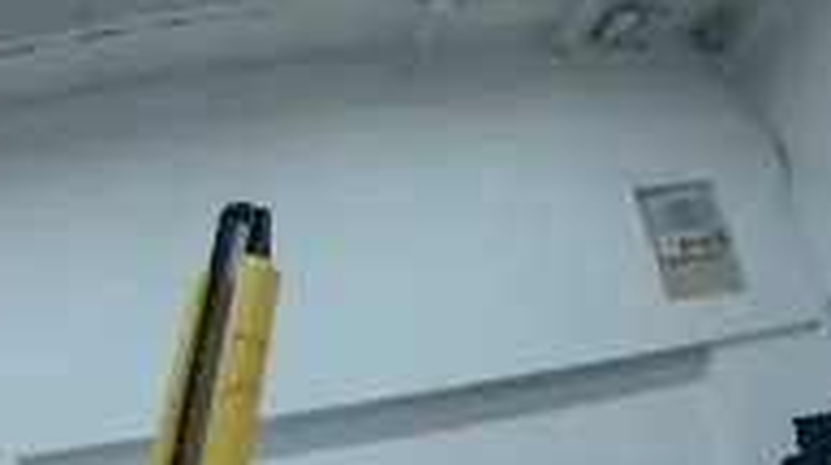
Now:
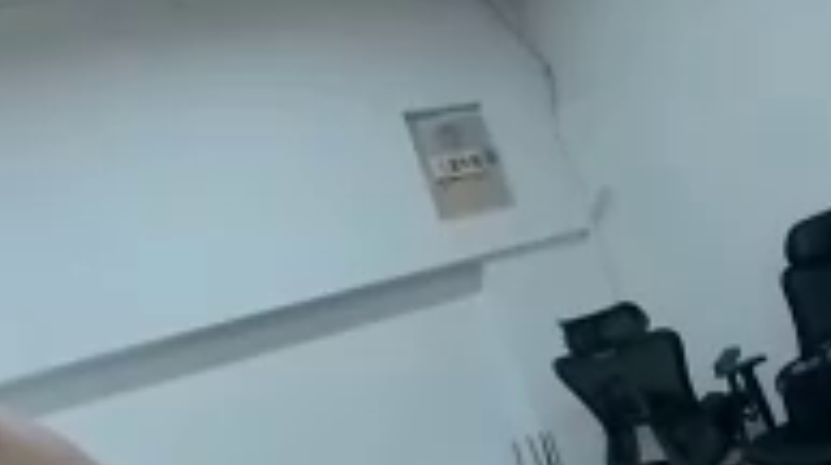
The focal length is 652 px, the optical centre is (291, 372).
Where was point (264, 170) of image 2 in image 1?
[493, 240]
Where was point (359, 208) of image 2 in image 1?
[586, 284]
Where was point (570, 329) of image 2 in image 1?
[803, 427]
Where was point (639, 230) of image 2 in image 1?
out of view
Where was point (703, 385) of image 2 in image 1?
out of view
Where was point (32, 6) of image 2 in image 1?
[272, 68]
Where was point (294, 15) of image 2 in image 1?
[527, 86]
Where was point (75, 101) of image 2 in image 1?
[311, 161]
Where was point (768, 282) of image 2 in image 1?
out of view
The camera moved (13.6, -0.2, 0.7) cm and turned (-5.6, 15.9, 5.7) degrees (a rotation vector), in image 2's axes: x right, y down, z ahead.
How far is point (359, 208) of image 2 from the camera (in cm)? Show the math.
In image 1: (586, 284)
Lens distortion: too large to triangulate
Estimated depth ≈ 270.6 cm
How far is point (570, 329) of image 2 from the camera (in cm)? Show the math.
In image 1: (803, 427)
Lens distortion: too large to triangulate
Estimated depth ≈ 228.3 cm
